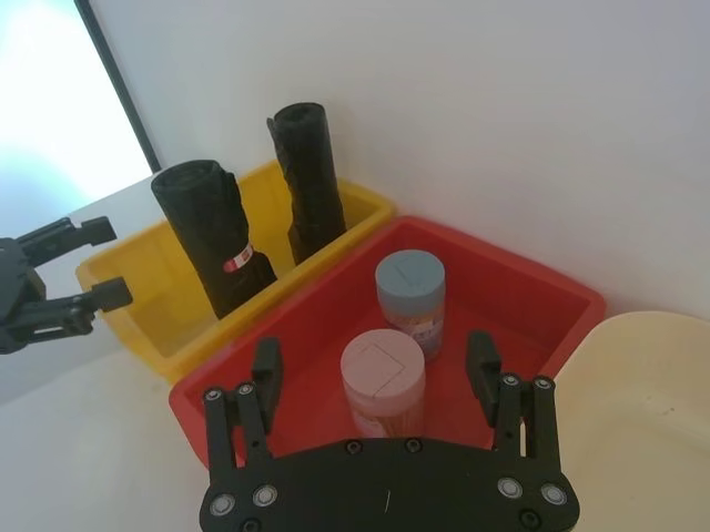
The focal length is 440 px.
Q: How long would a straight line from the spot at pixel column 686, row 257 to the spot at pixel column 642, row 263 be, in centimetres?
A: 2.3 cm
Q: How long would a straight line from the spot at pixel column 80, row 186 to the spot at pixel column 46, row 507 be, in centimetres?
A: 66.6 cm
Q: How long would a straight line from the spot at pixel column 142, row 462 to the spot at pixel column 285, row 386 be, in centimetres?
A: 11.7 cm
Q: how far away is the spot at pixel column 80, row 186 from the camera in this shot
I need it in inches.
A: 31.8 in
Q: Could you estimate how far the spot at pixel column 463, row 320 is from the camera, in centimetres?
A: 36.9 cm
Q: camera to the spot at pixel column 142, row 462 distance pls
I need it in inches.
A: 12.6 in
